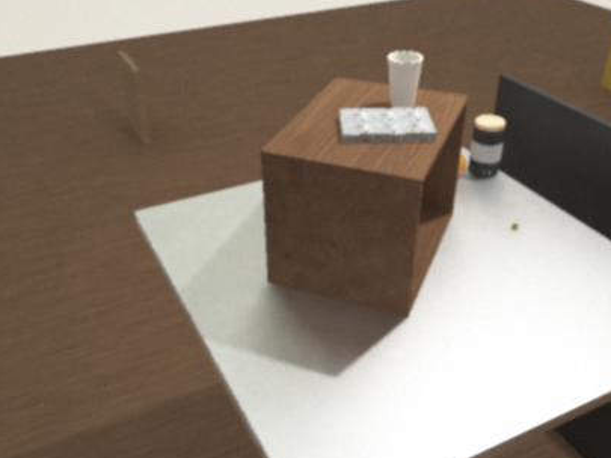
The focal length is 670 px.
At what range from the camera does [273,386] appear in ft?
3.706

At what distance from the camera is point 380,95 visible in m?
1.421

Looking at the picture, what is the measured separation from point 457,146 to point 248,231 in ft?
1.659

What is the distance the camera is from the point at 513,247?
57.64 inches

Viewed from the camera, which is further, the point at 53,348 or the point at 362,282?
the point at 53,348

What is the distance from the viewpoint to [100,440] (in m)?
2.106

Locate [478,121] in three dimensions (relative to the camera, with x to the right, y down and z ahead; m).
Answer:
(0.434, -0.270, 1.672)

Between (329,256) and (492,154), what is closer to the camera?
(329,256)

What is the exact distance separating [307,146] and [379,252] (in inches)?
9.18

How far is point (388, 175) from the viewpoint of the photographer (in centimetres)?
112.9

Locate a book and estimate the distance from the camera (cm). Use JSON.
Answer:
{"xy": [386, 125], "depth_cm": 125.1}

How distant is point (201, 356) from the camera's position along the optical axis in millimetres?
2417

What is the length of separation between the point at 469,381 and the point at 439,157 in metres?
0.563

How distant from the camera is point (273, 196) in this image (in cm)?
124.8

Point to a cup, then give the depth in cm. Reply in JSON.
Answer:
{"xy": [403, 79], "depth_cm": 131.9}

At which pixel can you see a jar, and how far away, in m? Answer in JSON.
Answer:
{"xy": [486, 146], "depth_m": 1.674}

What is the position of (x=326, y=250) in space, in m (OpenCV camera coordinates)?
(0.040, 0.041, 1.266)

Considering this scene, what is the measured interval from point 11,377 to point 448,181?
169.5 centimetres

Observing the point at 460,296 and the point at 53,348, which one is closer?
the point at 460,296

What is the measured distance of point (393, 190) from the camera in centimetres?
114.1
